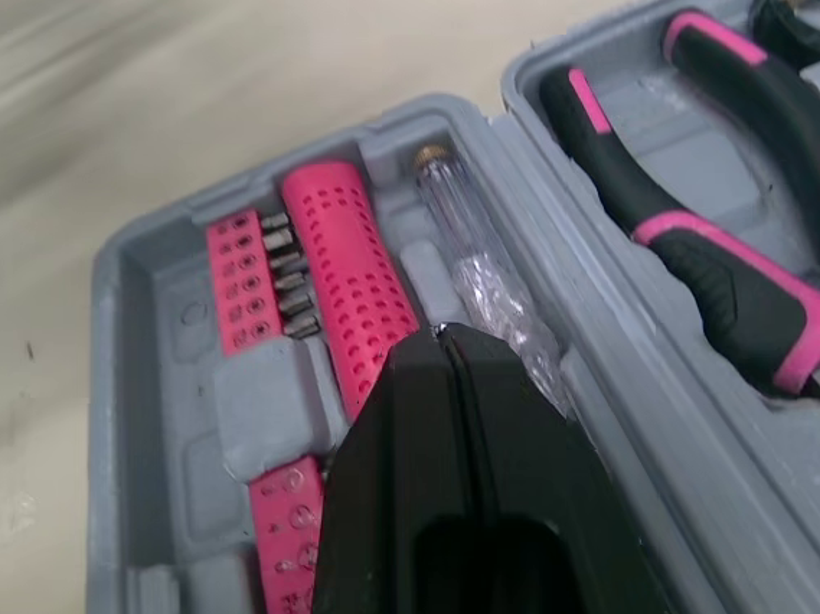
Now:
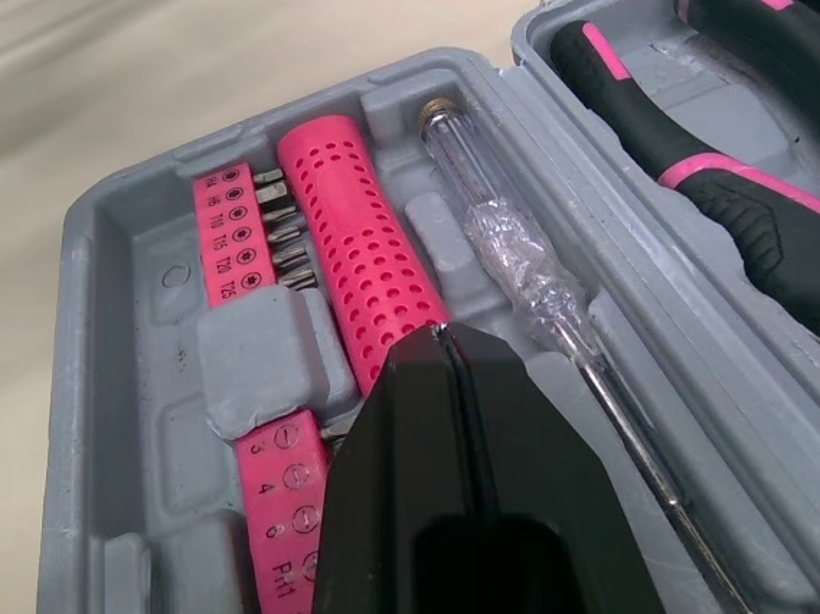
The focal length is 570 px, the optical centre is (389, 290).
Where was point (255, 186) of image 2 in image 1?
[263, 233]
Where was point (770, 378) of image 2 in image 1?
[715, 438]
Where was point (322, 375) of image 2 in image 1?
[323, 423]
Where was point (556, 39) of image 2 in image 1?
[545, 83]
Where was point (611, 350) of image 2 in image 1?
[579, 405]
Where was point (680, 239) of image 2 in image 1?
[646, 300]
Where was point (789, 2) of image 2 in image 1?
[764, 56]
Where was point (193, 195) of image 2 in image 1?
[207, 242]
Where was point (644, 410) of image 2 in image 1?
[605, 462]
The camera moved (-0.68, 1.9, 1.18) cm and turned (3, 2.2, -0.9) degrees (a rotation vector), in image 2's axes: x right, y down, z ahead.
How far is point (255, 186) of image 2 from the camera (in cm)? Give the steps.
Same point in image 1: (263, 233)
Lens distortion: small
Without the rotation = (263, 233) rotated by (-3, -2.2, 0.9) degrees = (241, 260)
Shift in y = 260 − 186 = 74 px
Pixels from centre = 260 − 290 = -30 px
Depth = (focal length × move down − pixels from centre × move ahead) ÷ shift = (570 × 1.9 − (-30) × 1.18) ÷ 74 = (1083 − (-35.4)) ÷ 74 = 1118.4 ÷ 74 = 15.1 cm
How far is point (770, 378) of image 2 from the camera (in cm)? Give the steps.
Same point in image 1: (715, 438)
Lens distortion: small
Without the rotation = (715, 438) rotated by (-3, -2.2, 0.9) degrees = (689, 472)
Shift in y = 472 − 378 = 94 px
Pixels from centre = 472 − 290 = 182 px
Depth = (focal length × move down − pixels from centre × move ahead) ÷ shift = (570 × 1.9 − 182 × 1.18) ÷ 94 = (1083 − 214.76) ÷ 94 = 868.24 ÷ 94 = 9.2 cm
